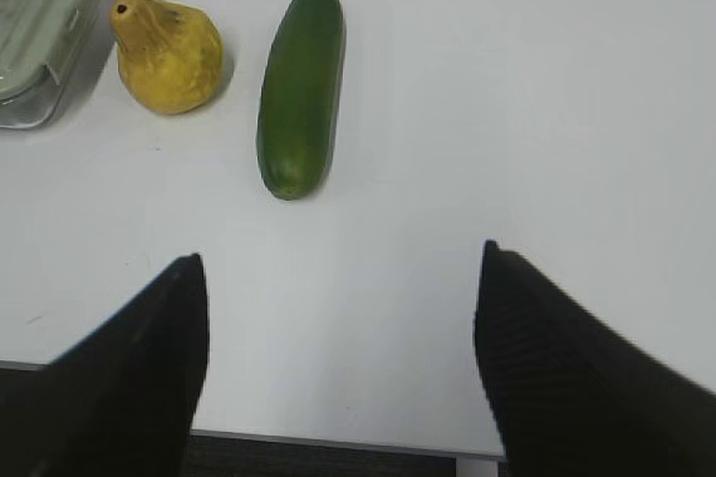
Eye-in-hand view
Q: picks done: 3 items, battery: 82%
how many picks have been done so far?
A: 3 items have been picked so far.
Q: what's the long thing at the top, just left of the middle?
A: a dark green cucumber or zucchini
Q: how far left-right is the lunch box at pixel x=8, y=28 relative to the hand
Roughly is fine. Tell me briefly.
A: My estimate is 201 mm to the left.
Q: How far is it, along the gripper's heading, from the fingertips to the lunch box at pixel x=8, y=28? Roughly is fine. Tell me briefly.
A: Estimated 289 mm.
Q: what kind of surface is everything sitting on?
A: it's all on a plain white tabletop.
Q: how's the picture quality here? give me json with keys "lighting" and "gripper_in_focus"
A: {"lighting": "even", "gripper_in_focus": false}
